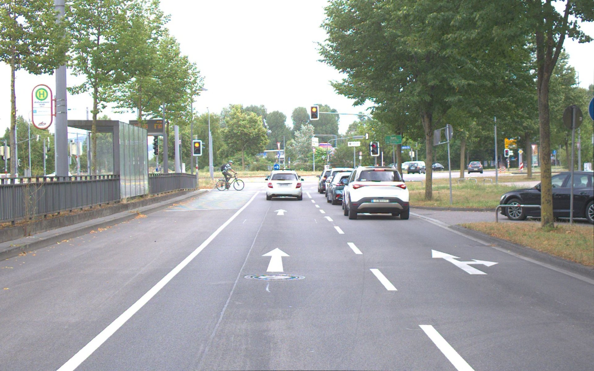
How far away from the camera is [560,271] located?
16342 mm

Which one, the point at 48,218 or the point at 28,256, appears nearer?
the point at 28,256

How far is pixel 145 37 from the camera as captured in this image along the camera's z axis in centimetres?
3388

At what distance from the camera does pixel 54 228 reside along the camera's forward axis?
23.1 metres

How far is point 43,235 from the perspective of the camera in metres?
21.9

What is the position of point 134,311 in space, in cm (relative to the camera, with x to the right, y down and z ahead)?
(-173, 138, 1137)

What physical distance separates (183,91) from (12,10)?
20439 millimetres

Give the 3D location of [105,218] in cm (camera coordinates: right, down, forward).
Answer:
(-520, 101, 2899)

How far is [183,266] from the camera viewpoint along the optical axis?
54.6 feet

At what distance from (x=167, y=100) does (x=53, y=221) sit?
2195 centimetres

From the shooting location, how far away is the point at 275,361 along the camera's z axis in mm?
8389

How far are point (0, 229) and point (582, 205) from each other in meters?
14.2

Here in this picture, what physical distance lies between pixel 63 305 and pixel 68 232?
37.7ft

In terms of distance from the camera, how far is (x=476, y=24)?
24.1 meters

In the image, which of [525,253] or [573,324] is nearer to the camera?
[573,324]

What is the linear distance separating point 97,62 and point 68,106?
477cm

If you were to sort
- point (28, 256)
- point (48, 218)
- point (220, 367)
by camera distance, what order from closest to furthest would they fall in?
point (220, 367) → point (28, 256) → point (48, 218)

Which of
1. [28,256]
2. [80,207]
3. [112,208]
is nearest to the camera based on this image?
[28,256]

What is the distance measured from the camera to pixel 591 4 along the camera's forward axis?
65.0 ft

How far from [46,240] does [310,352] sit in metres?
12.5

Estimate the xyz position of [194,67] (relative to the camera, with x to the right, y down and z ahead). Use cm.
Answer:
(-497, -562, 5258)

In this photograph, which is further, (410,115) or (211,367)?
(410,115)

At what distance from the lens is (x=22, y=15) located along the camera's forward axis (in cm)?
2460
